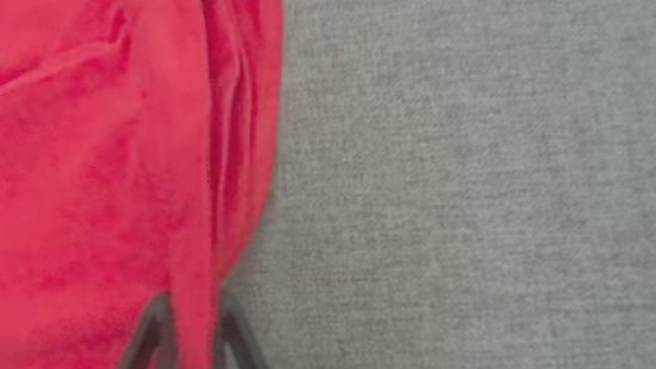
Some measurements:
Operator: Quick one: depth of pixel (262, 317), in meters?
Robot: 0.110 meters
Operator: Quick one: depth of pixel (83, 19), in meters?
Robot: 0.135 meters
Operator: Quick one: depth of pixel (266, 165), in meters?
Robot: 0.123 meters
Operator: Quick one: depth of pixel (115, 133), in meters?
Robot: 0.122 meters
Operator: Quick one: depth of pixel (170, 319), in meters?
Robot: 0.093 meters
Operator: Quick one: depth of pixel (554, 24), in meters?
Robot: 0.142 meters
